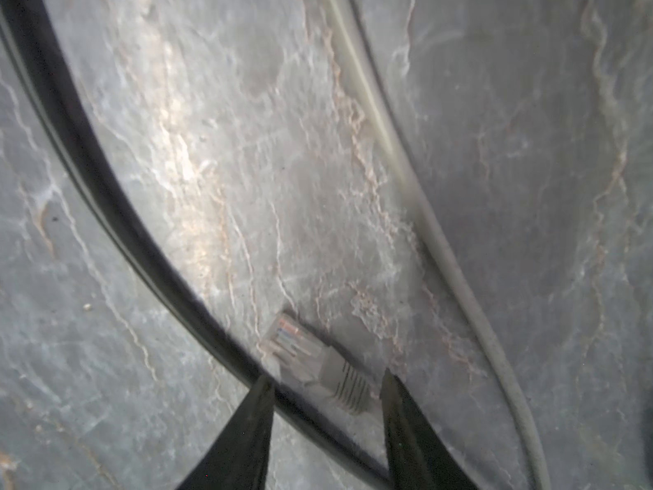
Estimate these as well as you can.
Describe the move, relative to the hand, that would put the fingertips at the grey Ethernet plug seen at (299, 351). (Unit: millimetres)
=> 9 mm left, 9 mm up, 8 mm forward
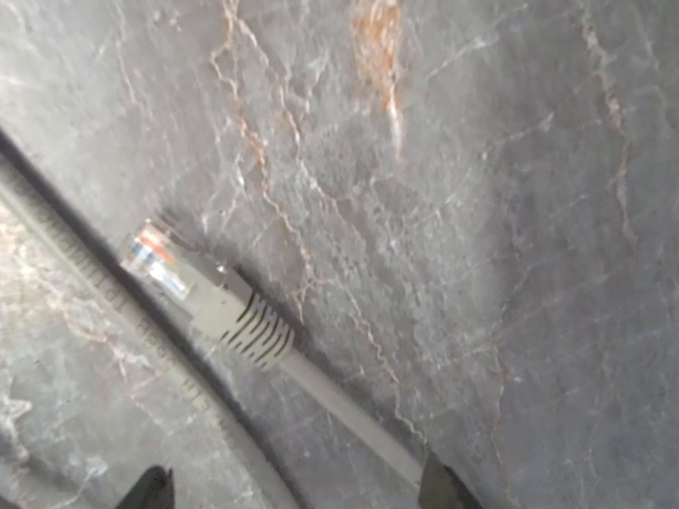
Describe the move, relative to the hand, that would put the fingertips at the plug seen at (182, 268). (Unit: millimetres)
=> 25 mm left, 33 mm up, 29 mm forward
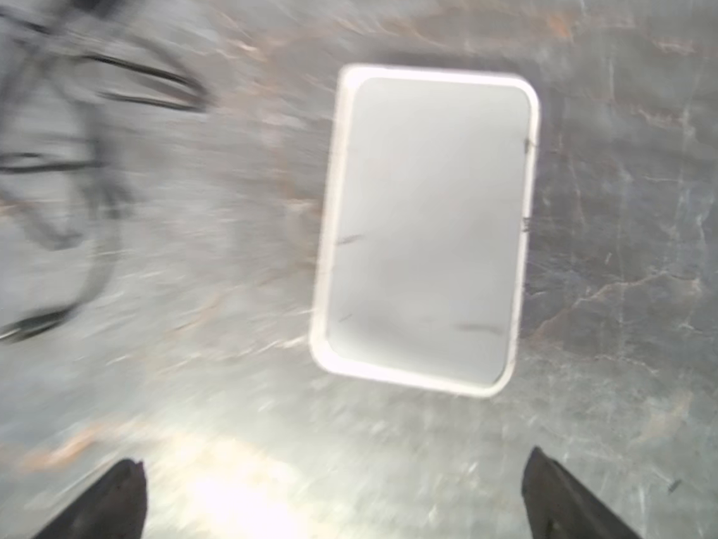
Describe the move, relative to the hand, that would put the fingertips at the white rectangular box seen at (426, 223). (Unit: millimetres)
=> 35 mm right, 24 mm up, 76 mm forward
